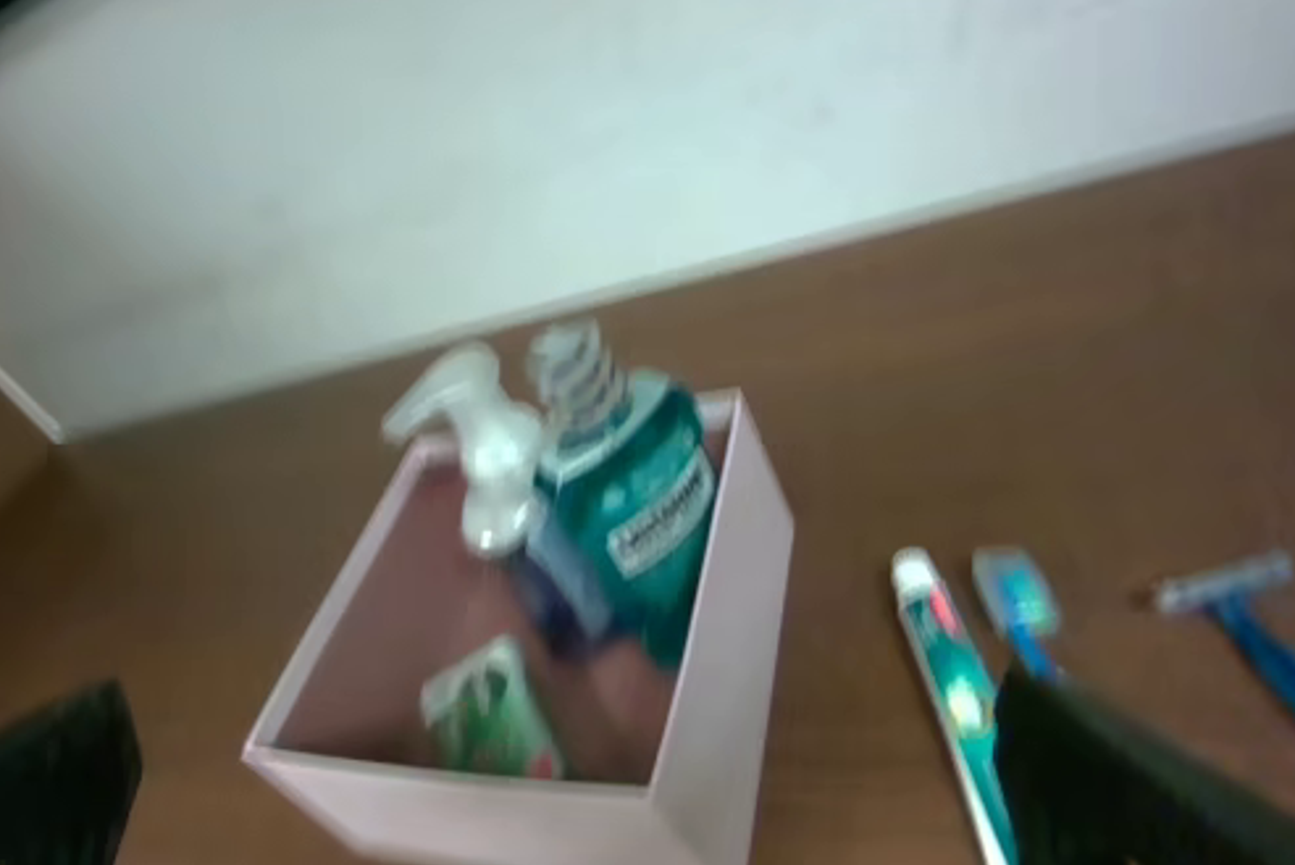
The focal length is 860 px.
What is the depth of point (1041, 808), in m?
0.085
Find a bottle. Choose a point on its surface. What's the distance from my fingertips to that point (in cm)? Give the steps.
Where the fingertips would meet: pixel (542, 722), depth ~ 9.5 cm
Bottle: pixel (623, 464), depth ~ 34.2 cm
Ahead = object depth - fingertip depth = 34.2 - 9.5 = 24.7 cm
Right of the fingertips ~ 3.2 cm
Down from the fingertips ~ -1.3 cm
Distance = sqrt(ahead**2 + right**2 + down**2) = sqrt(24.7**2 + 3.2**2 + (-1.3)**2) = 24.9 cm
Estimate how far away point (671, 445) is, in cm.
34.9
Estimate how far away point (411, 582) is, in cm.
46.9
